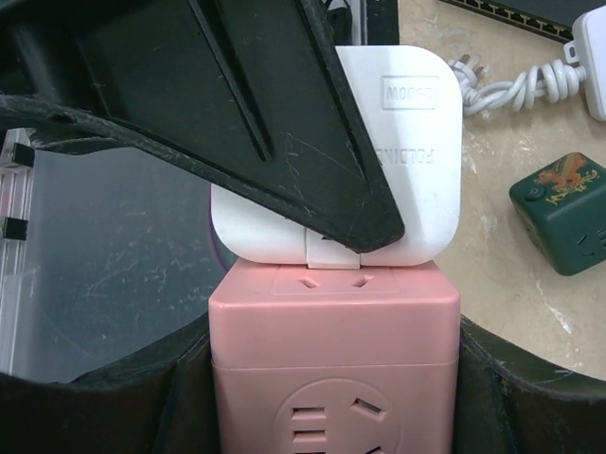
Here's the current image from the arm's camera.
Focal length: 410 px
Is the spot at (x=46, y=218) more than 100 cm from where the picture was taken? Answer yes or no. No
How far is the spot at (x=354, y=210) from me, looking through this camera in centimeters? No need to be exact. 9 cm
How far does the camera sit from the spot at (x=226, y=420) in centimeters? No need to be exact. 10 cm
